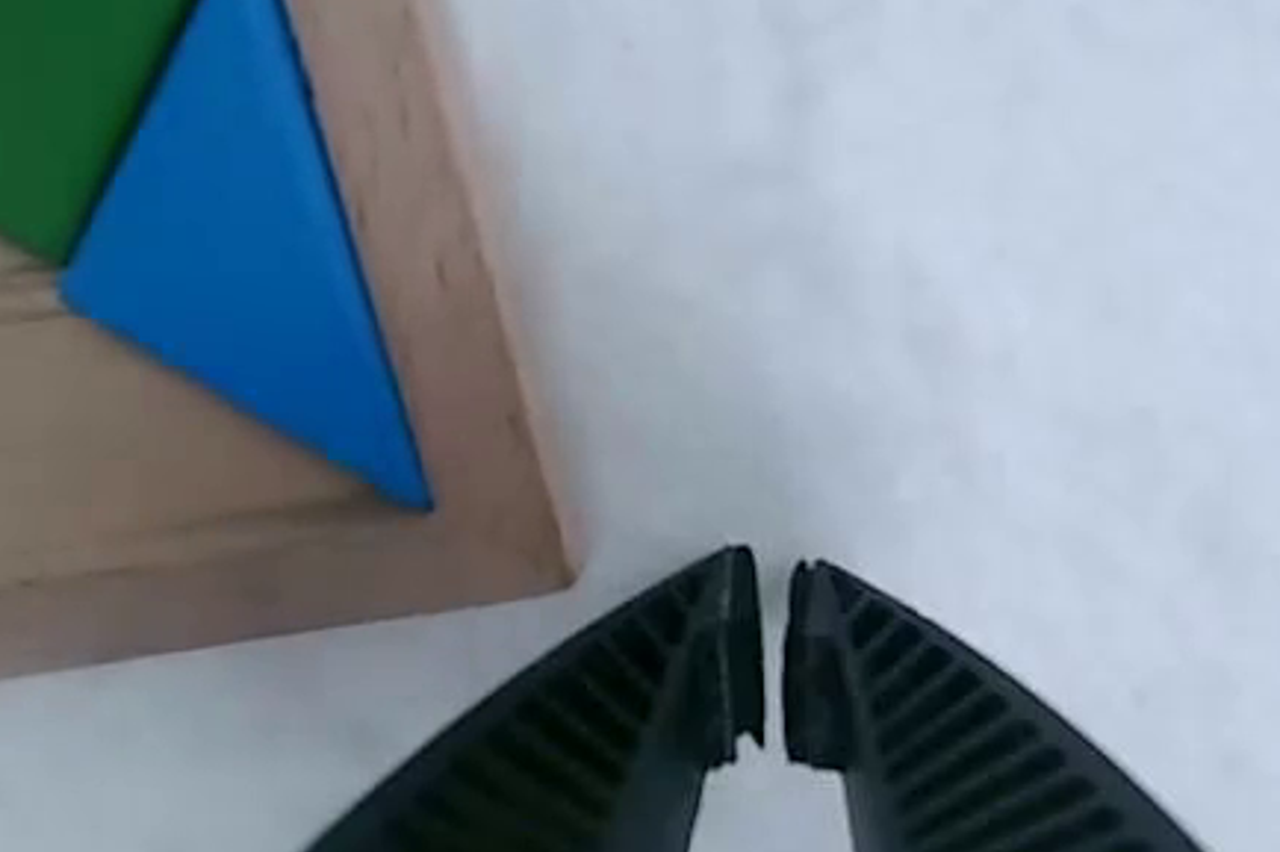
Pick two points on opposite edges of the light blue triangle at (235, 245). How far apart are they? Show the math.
Actual size: about 2.5 cm
Endpoints: (67, 296), (341, 214)
Apparent size = sqrt((341 - 67)^2 + (296 - 214)^2) = 286 px
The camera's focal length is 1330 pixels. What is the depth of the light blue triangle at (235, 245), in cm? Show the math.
Distance = focal length * actual size / apparent size = 1330 * 2.5 / 286 = 11.6 cm
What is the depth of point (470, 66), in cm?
11.1
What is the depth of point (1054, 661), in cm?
13.2
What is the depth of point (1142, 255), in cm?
11.6
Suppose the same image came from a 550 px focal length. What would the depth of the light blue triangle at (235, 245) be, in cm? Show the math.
Distance = focal length * actual size / apparent size = 550 * 2.5 / 286 = 4.8 cm
